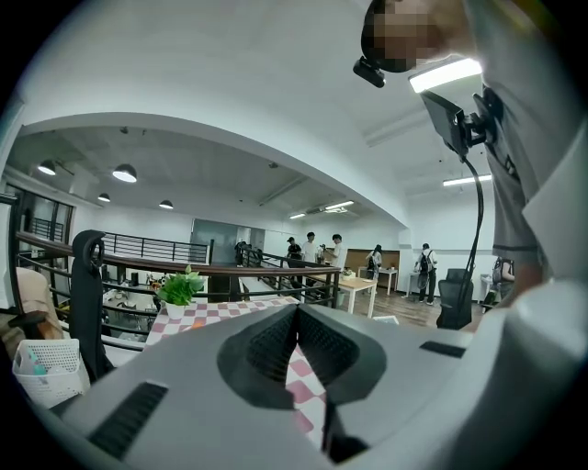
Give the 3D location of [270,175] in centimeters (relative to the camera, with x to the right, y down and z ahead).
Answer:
(-80.2, -201.4, 435.6)

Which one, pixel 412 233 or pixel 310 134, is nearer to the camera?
pixel 310 134

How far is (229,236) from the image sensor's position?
646.9 cm

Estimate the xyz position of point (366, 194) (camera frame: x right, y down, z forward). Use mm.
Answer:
(1206, -711, 2135)

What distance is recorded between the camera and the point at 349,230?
551.9cm

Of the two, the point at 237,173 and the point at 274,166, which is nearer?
the point at 274,166

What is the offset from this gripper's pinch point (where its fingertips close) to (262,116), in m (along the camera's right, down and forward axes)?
(-0.349, -1.322, 1.060)

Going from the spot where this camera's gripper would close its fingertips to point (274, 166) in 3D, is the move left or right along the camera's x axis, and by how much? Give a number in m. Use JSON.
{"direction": "left", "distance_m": 0.448}

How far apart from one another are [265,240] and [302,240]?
1927mm

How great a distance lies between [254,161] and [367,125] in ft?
9.835

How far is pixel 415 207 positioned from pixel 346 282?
3829 mm

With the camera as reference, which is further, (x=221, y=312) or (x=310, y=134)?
(x=310, y=134)

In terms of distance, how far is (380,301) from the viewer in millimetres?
3108

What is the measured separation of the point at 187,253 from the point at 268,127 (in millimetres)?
6453

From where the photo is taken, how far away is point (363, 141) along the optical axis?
2259 millimetres

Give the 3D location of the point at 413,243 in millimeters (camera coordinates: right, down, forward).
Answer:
(3716, 238, 3536)

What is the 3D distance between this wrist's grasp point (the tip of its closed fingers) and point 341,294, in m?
3.315

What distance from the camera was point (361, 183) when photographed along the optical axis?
2.087 m

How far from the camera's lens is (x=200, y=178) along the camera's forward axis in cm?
448.5

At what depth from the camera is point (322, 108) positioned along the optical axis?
5.456 feet

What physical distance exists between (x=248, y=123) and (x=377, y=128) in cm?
254.1

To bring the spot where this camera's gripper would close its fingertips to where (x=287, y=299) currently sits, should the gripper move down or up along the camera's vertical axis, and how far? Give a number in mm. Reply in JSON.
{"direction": "down", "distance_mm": 500}

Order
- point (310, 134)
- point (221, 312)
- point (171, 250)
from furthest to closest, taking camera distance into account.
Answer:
point (171, 250)
point (310, 134)
point (221, 312)

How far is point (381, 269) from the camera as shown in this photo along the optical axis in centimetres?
406.2

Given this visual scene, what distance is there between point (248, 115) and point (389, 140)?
276.2 cm

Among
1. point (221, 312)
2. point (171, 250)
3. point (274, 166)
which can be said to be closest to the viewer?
point (221, 312)

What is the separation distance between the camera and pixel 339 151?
183.9cm
